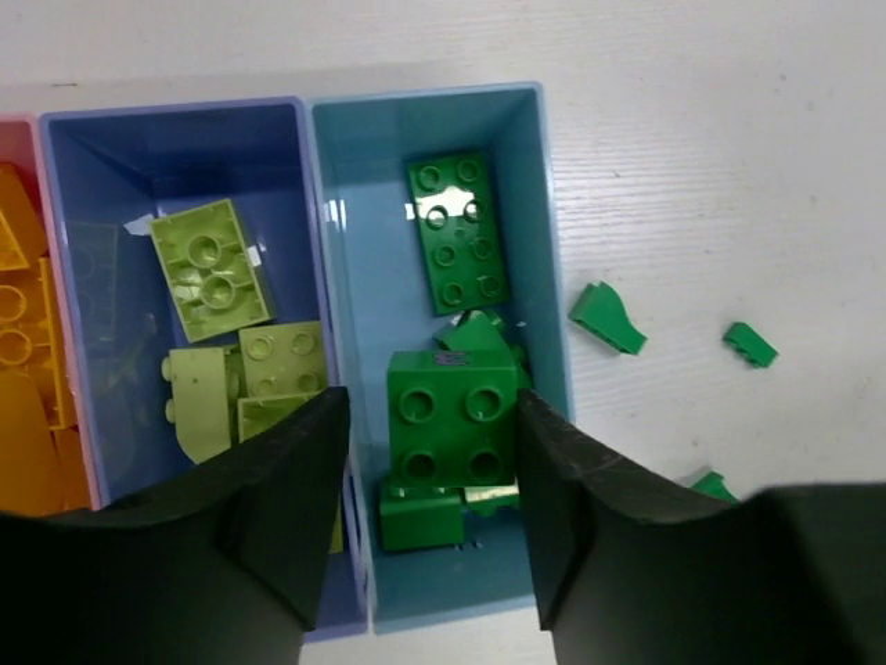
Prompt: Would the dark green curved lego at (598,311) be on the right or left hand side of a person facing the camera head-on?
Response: Left.

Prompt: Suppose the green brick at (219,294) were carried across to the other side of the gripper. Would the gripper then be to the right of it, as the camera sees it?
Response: No.

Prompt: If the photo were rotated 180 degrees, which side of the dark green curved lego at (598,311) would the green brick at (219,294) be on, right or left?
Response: Right.

